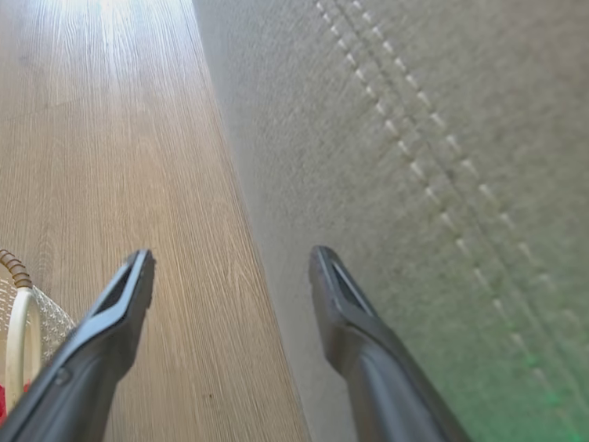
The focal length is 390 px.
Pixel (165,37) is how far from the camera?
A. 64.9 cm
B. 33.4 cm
A

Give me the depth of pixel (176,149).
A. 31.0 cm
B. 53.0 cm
B

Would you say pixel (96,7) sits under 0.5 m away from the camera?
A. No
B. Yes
A

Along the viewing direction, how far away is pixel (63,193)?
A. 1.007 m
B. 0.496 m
B

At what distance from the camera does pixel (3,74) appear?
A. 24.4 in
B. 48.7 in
A

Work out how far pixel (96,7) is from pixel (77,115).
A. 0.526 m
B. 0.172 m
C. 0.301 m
C

